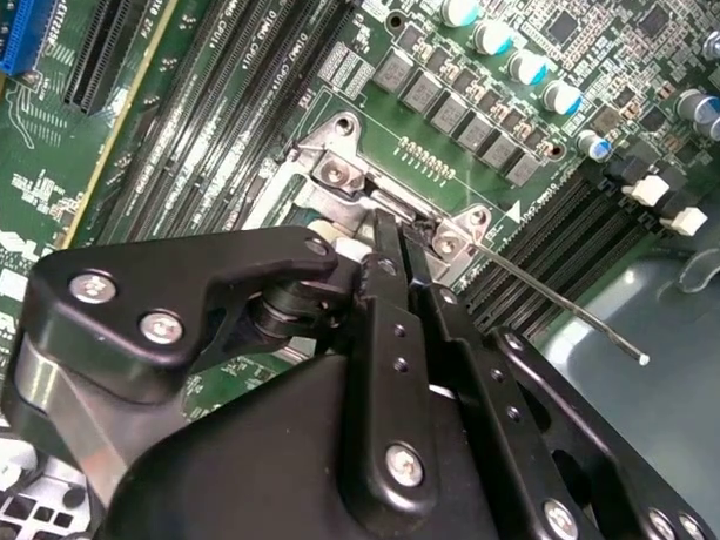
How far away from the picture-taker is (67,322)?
6.2 centimetres

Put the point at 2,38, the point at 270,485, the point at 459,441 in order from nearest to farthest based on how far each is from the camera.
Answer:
1. the point at 270,485
2. the point at 459,441
3. the point at 2,38

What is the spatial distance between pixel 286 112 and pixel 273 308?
6.5 cm

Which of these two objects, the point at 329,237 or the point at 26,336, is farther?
the point at 329,237

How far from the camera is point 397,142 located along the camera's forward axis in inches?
5.77

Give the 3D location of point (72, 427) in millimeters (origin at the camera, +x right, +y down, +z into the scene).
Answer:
(-40, 22, 65)

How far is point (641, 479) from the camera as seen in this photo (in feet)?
0.291

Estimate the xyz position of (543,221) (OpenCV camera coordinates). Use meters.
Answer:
(0.063, -0.017, 0.160)

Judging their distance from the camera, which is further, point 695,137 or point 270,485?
point 695,137

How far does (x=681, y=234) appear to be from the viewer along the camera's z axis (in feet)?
0.539

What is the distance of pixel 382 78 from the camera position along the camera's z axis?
13.1 centimetres

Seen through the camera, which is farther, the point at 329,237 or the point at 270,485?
the point at 329,237

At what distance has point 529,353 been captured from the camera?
11.8 cm

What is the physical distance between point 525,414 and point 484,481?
17 millimetres

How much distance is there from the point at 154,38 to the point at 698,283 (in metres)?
0.178

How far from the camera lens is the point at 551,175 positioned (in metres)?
0.155

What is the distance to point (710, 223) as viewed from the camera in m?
0.158

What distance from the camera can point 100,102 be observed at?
0.132 meters

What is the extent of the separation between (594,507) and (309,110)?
123mm

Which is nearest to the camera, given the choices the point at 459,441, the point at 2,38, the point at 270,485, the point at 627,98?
the point at 270,485

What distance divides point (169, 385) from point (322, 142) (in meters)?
0.097

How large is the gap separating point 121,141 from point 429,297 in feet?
0.294

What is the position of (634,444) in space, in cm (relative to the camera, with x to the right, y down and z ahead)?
(8.8, 5.6, 14.9)
